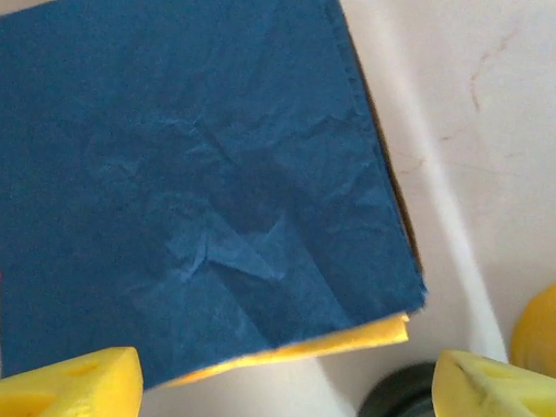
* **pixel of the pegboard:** No pegboard in this image
